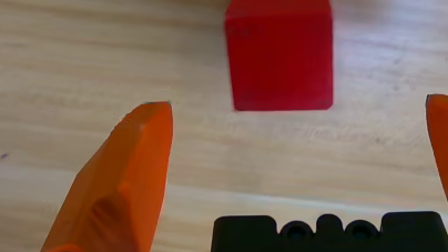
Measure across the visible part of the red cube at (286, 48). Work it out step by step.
True span ≈ 3.8 cm
Edge pixels: (228, 50), (332, 47)
Apparent span = sqrt((332 - 228)^2 + (50 - 47)^2) = 104 px
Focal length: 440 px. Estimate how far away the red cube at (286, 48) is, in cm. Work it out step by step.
Depth = focal length * true span / apparent span = 440 * 3.8 / 104 = 16.1 cm
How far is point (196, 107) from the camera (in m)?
0.220
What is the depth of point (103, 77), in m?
0.214
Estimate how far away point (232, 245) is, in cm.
7.5
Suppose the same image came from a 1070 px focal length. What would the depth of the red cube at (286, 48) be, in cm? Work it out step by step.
Depth = focal length * true span / apparent span = 1070 * 3.8 / 104 = 39.1 cm
